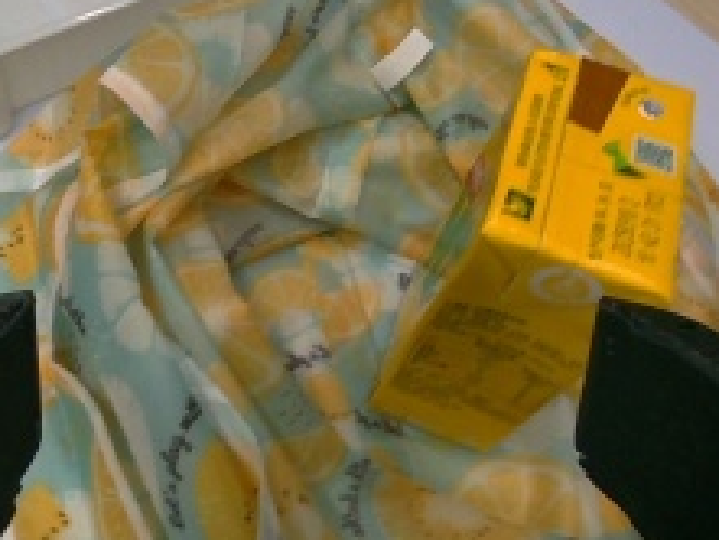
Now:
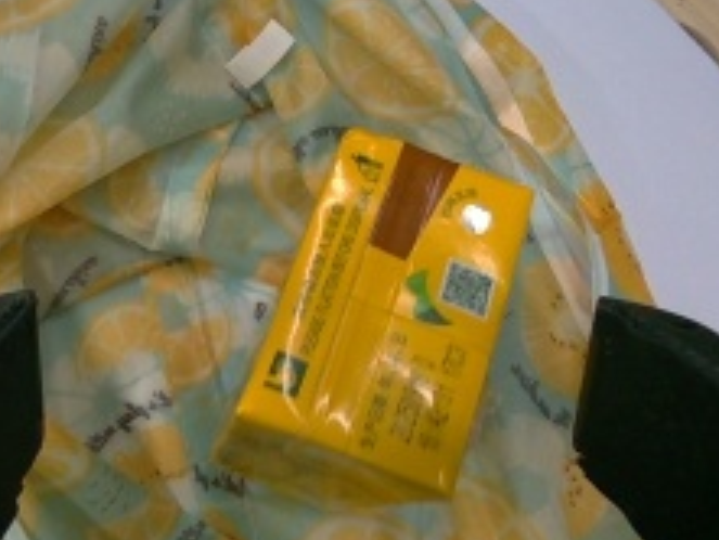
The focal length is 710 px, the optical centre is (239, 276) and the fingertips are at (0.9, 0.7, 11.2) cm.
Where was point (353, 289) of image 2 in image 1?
[562, 150]
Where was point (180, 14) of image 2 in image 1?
[340, 21]
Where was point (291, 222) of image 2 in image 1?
[431, 199]
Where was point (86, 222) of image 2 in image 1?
[252, 194]
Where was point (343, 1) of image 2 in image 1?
[479, 7]
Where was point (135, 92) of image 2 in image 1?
[309, 73]
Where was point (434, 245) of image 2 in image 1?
[621, 124]
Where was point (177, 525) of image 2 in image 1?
[344, 459]
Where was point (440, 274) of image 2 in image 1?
[630, 144]
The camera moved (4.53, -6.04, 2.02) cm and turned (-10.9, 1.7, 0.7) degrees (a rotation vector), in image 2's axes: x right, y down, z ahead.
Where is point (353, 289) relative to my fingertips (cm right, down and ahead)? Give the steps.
Match in image 1: (562, 150)
Lens distortion: small
Without the rotation = (562, 150) rotated by (10.9, -1.7, -0.7) degrees = (551, 3)
Parallax in y = 3 - 289 = -286 px
Pixels from centre = 3 - 276 = -273 px
Depth = (focal length · move down - pixels from centre · move ahead) / parallax = (710 · (-6.04) - (-273) · 2.02) / (-286) = (-4288.4 - (-551.46)) / (-286) = -3736.94 / (-286) = 13.1 cm
Right of the camera = (x - centre x) · depth / focal length = (353 - 239) · 13.1 / 710 = 2.1 cm
Down from the camera = (y - centre y) · depth / focal length = (289 - 276) · 13.1 / 710 = 0.2 cm
Offset = (right, down, depth) - fingertips = (2.1, 0.2, 13.1) - (0.9, 0.7, 11.2) = (1.2, -0.5, 1.9) cm
Would closing now pinch that exact spot? no
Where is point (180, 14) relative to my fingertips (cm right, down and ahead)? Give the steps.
Match in image 1: (340, 21)
Lens distortion: small
Without the rotation = (340, 21) rotated by (10.9, -1.7, -0.7) degrees = (323, -145)
Parallax in y = -145 - 14 = -159 px
Pixels from centre = -145 - 276 = -421 px
Depth = (focal length · move down - pixels from centre · move ahead) / parallax = (710 · (-6.04) - (-421) · 2.02) / (-159) = (-4288.4 - (-850.42)) / (-159) = -3437.98 / (-159) = 21.6 cm
Right of the camera = (x - centre x) · depth / focal length = (180 - 239) · 21.6 / 710 = -1.8 cm
Down from the camera = (y - centre y) · depth / focal length = (14 - 276) · 21.6 / 710 = -8.0 cm
Offset = (right, down, depth) - fingertips = (-1.8, -8.0, 21.6) - (0.9, 0.7, 11.2) = (-2.7, -8.7, 10.4) cm
Would closing now pinch that exact spot? no
